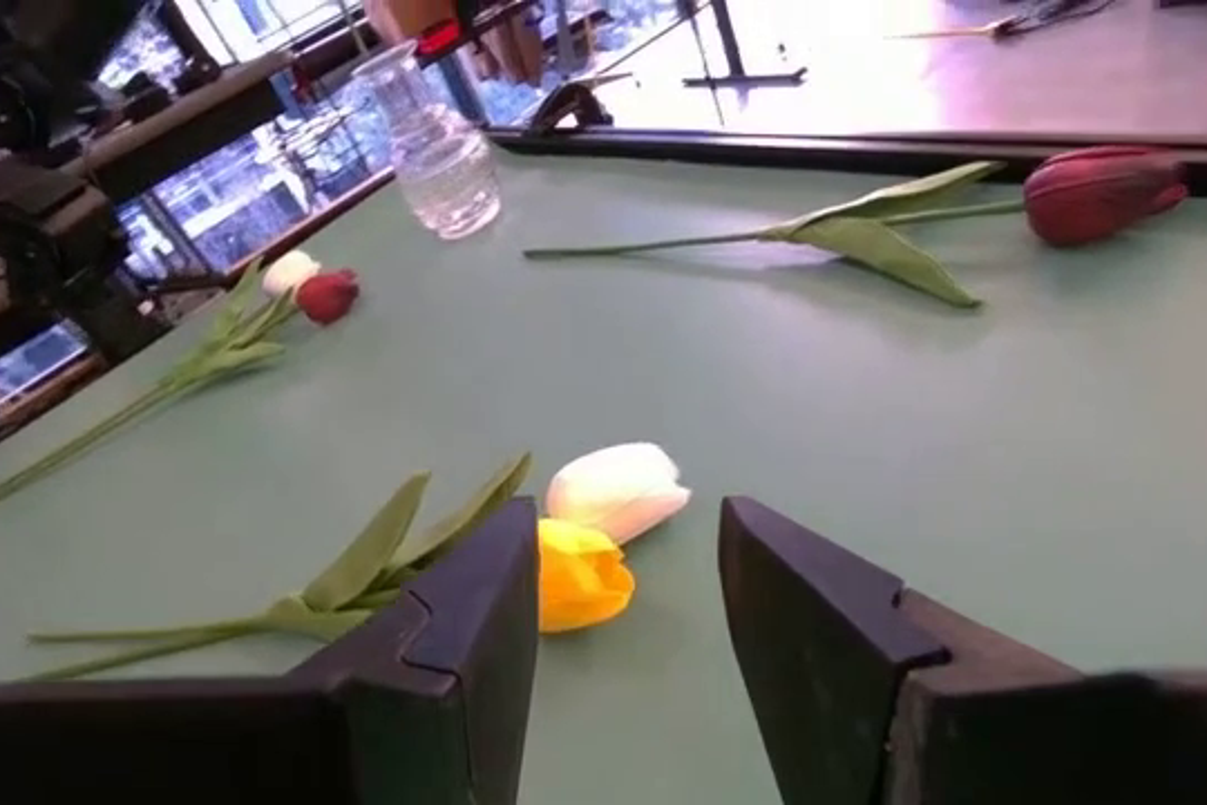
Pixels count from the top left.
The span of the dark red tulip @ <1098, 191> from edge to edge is 3.1 cm.
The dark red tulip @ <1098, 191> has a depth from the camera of 25.5 cm.
